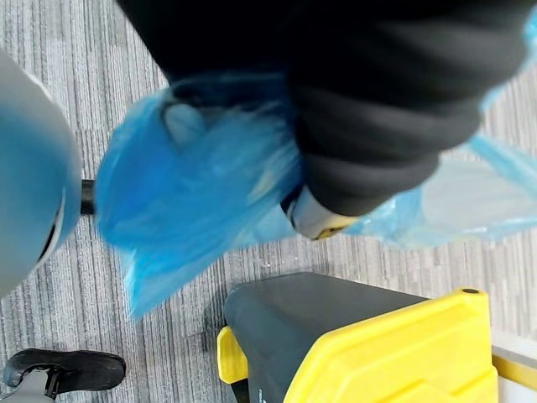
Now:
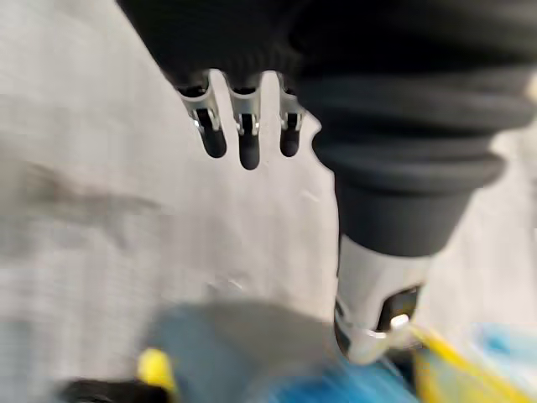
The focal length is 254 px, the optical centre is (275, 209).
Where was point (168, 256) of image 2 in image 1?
[233, 252]
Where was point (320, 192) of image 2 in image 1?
hidden
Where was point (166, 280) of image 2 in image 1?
[235, 272]
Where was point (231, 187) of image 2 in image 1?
hidden
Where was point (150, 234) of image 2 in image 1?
hidden
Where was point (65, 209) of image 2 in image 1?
hidden
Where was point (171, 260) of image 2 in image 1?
[236, 255]
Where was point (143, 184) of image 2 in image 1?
hidden
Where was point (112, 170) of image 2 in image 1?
hidden
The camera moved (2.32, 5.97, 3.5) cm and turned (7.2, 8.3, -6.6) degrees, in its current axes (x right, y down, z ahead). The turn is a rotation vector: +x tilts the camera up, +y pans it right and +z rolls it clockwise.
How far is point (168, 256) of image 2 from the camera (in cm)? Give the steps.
Same point in image 1: (233, 252)
Lens distortion: small
Corrected for the turn = (233, 252) rotated by (-7.2, -8.3, 6.6) degrees = (185, 280)
Disparity in y = 280 - 256 = 24 px
Pixels from centre = 280 - 209 = 71 px
Depth = (focal length * move down - pixels from centre * move ahead) / disparity = (254 * 5.97 - 71 * 3.5) / 24 = (1516.38 - 248.5) / 24 = 1267.88 / 24 = 52.8 cm
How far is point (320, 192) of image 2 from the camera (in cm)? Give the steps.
Same point in image 1: hidden, so can't triangulate
Depth ≈ 82.0 cm
